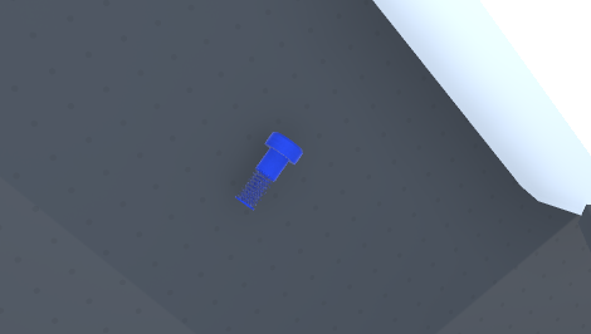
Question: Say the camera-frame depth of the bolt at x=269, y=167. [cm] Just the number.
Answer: 22.3

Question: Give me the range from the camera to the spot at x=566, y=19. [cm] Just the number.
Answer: 26.9

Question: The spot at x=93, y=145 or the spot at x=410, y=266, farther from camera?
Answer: spot at x=410, y=266

